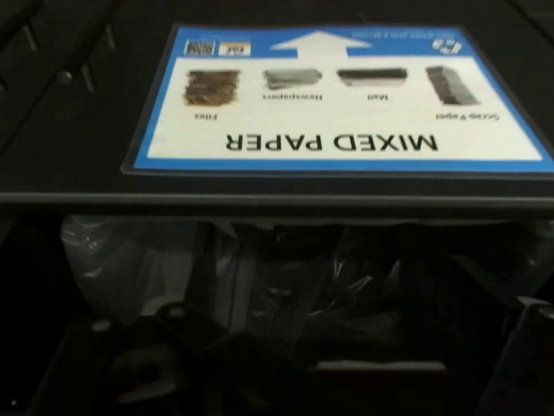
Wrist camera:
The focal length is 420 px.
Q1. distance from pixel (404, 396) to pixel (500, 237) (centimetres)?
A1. 27.7

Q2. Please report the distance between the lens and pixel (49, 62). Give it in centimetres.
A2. 36.9

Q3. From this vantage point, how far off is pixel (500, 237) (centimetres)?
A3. 32.7

